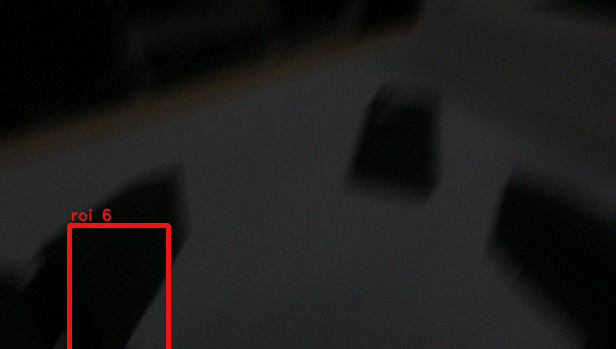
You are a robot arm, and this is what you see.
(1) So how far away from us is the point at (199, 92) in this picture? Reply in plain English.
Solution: It's 46.1 centimetres away.
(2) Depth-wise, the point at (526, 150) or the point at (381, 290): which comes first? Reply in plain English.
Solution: The point at (381, 290) is closer to the camera.
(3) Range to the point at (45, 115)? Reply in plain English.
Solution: 153.6 centimetres from the camera.
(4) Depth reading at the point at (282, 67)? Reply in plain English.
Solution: It's 52.2 centimetres away.
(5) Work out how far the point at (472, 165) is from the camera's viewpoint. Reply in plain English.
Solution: The camera is 30.8 centimetres from the point at (472, 165).
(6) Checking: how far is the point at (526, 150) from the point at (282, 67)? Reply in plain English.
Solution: Around 36.6 centimetres, point to point.
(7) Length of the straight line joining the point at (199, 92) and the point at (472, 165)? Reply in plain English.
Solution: Estimated: 37.2 centimetres.
